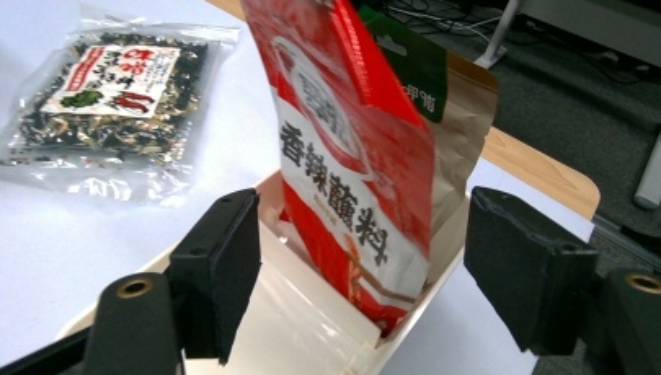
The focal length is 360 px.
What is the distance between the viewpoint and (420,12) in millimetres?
1861

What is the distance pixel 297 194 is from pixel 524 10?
5.312 feet

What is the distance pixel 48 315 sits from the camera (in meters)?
0.25

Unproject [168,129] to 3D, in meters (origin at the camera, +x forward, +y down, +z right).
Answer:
(0.336, -0.055, -0.153)

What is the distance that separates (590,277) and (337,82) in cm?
9.1

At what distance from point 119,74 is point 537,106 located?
1.56 metres

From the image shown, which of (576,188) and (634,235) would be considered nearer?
(576,188)

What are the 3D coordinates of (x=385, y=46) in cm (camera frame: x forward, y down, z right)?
(18.5, -7.4, 2.9)

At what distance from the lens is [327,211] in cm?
21.3

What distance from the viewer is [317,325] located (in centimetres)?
25.4

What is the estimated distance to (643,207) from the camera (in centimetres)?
119.5

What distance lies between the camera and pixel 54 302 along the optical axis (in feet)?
0.84

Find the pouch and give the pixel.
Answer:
(354, 155)

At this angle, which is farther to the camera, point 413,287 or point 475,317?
point 475,317

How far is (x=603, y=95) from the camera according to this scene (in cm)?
153.9

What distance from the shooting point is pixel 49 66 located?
0.38 metres

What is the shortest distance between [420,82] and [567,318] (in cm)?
13.9

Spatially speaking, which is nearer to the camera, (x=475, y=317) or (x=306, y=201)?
(x=306, y=201)
